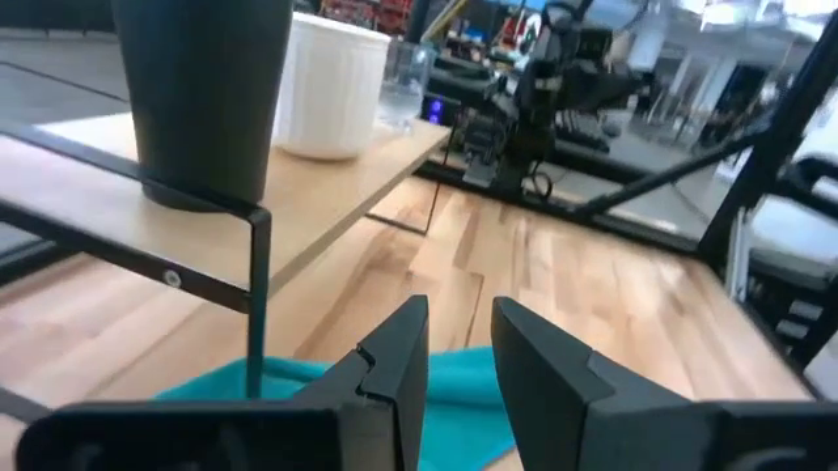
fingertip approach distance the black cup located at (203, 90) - 10.0 cm.
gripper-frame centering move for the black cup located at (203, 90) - 10.7 cm left; 5.4 cm up.
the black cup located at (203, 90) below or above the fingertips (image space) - Above.
